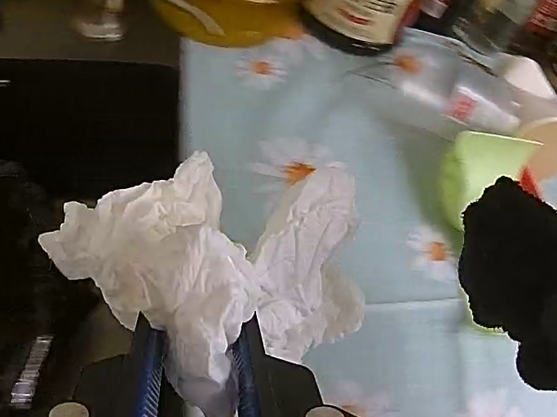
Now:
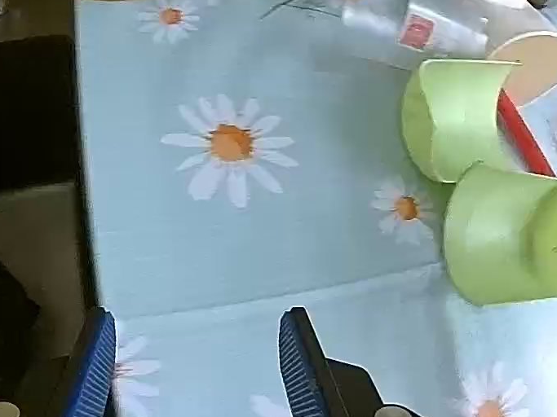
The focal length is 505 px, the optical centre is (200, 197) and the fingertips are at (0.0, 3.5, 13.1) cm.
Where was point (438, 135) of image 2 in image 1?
[468, 195]
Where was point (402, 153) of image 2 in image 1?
[437, 206]
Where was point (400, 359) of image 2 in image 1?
[419, 373]
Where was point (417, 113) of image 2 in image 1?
[453, 175]
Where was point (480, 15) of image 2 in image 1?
[513, 100]
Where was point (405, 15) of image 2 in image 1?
[452, 93]
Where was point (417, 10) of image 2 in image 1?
[463, 89]
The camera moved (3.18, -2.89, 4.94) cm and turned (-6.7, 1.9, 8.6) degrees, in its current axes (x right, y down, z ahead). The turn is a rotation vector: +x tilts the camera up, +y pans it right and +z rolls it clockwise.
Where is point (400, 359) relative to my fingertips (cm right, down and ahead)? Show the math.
Same point in image 1: (419, 373)
Lens distortion: large, but it has little effect on this depth
With the camera's turn undone = (419, 373) rotated by (6.7, -1.9, -8.6) degrees = (412, 276)
Shift in y = 276 − 359 = -83 px
Pixels from centre = 276 − 197 = 79 px
Depth = (focal length × move down − pixels from centre × move ahead) ÷ shift = (505 × (-2.89) − 79 × 4.94) ÷ (-83) = (-1459.45 − 390.26) ÷ (-83) = -1849.71 ÷ (-83) = 22.3 cm
Right of the camera ≈ 9.7 cm
Down from the camera ≈ 7.9 cm
Offset = (right, down, depth) − fingertips = (9.7, 7.9, 22.3) − (0.0, 3.5, 13.1) = (9.7, 4.4, 9.2) cm
Between the fingers? no
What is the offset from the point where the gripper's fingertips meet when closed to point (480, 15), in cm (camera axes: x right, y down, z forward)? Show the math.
Same point in image 1: (513, 100)
Lens distortion: too large to triangulate
Depth by eye ≈ 25.5 cm
Right of the camera ≈ 16.8 cm
Down from the camera ≈ -11.0 cm
Offset = (right, down, depth) − fingertips = (16.8, -11.0, 25.5) − (0.0, 3.5, 13.1) = (16.8, -14.5, 12.4) cm
Between the fingers? no
